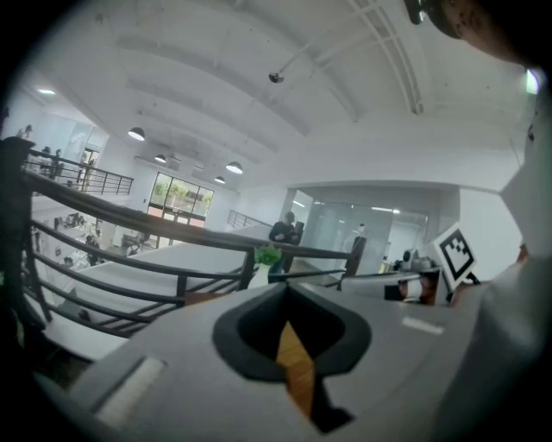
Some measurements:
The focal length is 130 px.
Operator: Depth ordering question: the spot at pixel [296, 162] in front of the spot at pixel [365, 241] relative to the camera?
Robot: no
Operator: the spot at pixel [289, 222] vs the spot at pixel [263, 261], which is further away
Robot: the spot at pixel [289, 222]
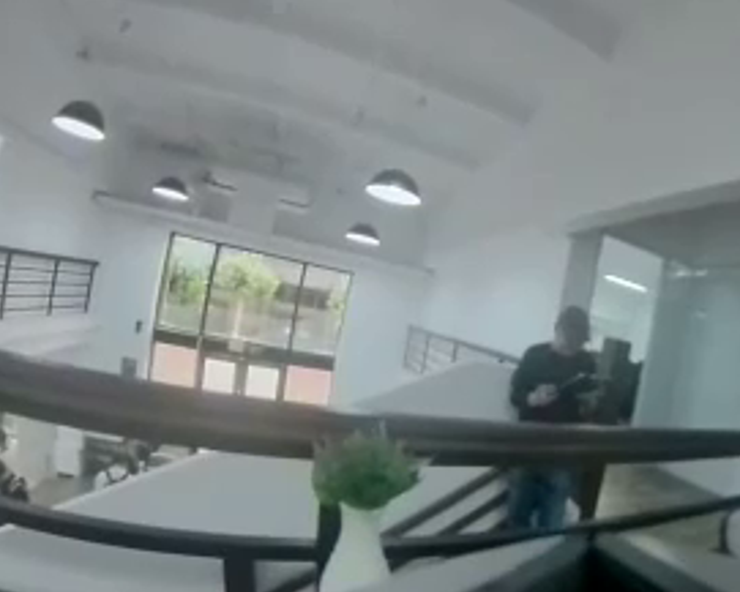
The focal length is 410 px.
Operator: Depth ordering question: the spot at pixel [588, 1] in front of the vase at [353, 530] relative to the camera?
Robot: no
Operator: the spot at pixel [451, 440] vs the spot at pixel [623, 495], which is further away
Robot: the spot at pixel [623, 495]
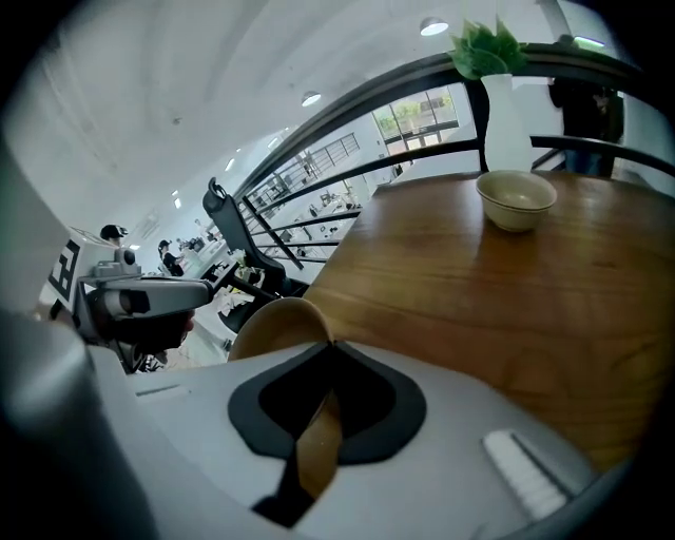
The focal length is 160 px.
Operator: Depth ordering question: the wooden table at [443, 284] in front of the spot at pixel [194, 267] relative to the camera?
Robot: yes
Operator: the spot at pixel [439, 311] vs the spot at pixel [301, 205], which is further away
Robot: the spot at pixel [301, 205]
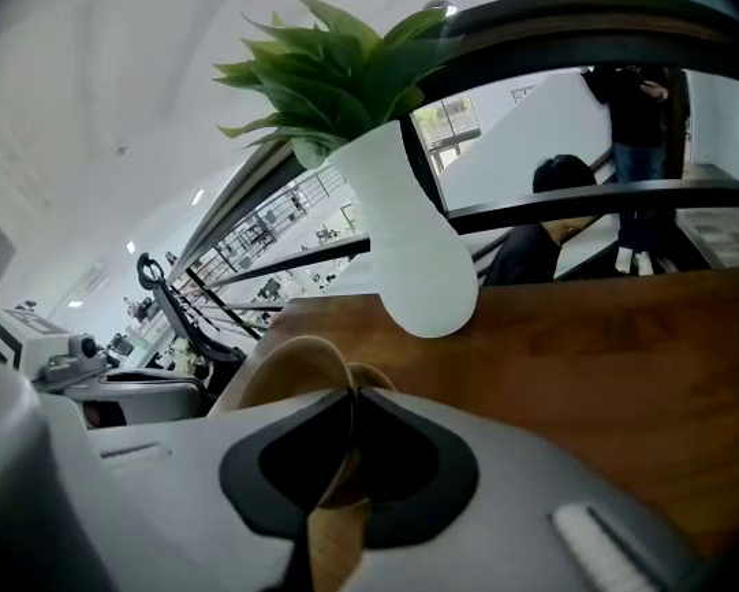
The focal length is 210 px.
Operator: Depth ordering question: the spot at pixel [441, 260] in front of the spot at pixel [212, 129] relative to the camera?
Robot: yes
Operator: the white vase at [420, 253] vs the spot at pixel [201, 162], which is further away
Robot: the spot at pixel [201, 162]
